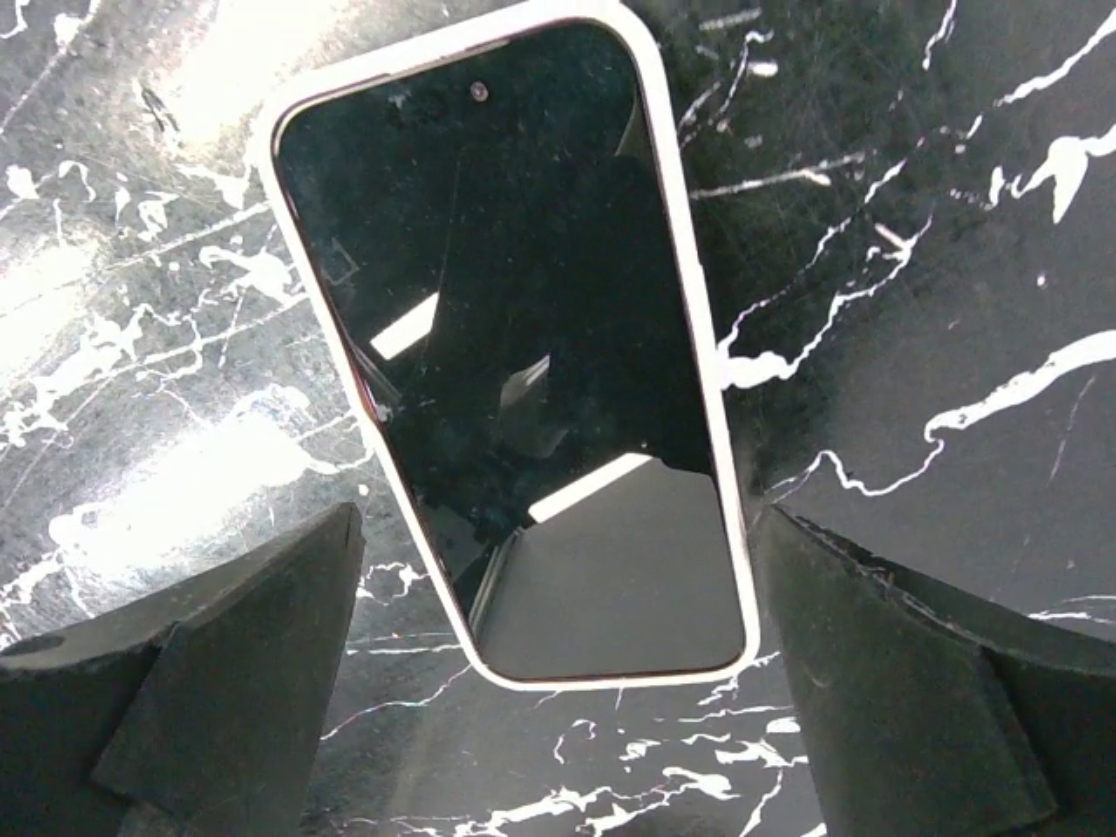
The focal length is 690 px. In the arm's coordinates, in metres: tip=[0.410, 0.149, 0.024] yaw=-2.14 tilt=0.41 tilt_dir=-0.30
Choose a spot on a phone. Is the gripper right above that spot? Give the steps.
Phone: at (475, 183)
Spot straight below the gripper: (560, 496)
Error right in the image ≈ -0.015 m
Error up in the image ≈ 0.068 m
Image right, in the arm's axes = (cos(yaw), sin(yaw)) = (cos(-2.14), sin(-2.14)) = (-0.539, -0.842)
Image up, in the arm's axes = (-sin(yaw), cos(yaw)) = (0.842, -0.539)
Move = error right × image right + error up × image up = -0.015 × (-0.539, -0.842) + 0.068 × (0.842, -0.539) = (0.065, -0.024) m
Goal = tip + move = (0.410, 0.149) + (0.065, -0.024) = (0.475, 0.125) m
Distance to move = √(0.065² + (-0.024)²) = 0.069 m
Lined up (within 0.02 m)? 0.069 ≥ 0.02, so no
